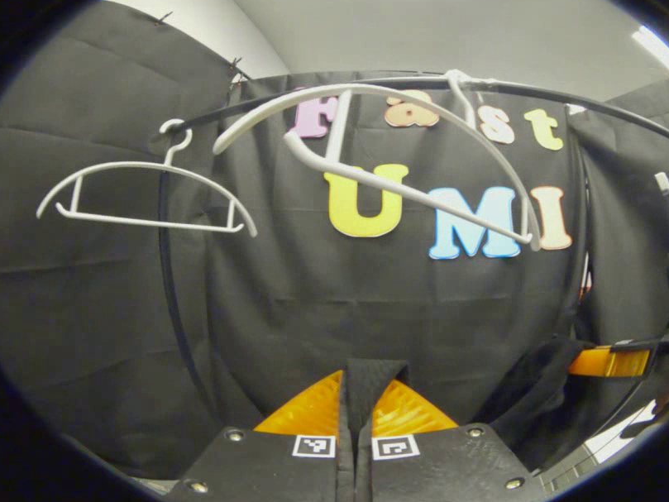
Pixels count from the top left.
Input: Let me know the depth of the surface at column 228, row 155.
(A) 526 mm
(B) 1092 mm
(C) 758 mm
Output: B
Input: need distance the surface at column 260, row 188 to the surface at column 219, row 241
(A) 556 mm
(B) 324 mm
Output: B
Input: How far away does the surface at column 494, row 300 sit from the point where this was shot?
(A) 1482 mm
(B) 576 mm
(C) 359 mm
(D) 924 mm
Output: D
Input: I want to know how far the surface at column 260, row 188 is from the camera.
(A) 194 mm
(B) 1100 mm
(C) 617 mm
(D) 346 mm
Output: B
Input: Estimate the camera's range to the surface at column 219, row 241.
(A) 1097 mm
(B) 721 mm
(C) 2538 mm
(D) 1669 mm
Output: A
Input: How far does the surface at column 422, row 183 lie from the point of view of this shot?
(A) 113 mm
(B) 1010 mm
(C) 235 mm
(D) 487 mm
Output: B
